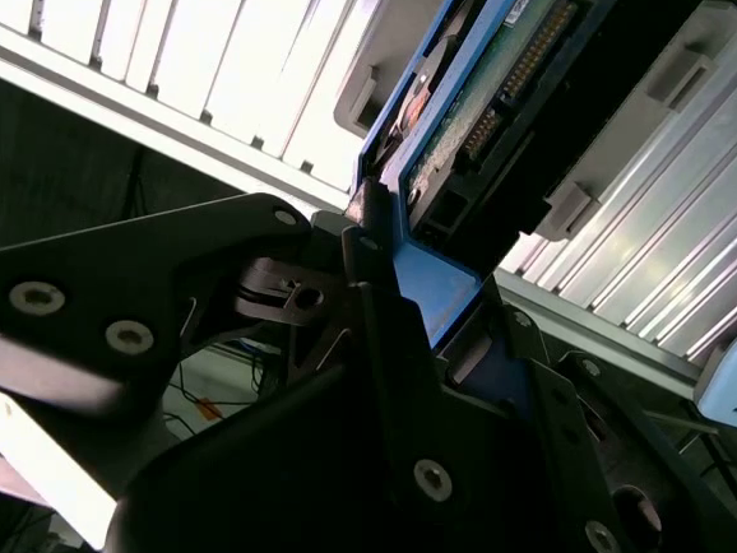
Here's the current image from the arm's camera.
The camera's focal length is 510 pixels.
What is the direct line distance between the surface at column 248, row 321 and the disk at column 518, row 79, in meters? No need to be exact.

Approximately 0.08 m

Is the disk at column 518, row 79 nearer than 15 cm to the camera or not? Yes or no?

Yes

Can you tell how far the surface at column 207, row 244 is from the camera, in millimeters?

Approximately 92 mm

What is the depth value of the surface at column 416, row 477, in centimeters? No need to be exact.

Approximately 6 cm

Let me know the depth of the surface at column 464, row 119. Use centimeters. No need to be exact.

Approximately 13 cm

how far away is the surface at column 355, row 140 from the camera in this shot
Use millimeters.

Approximately 372 mm

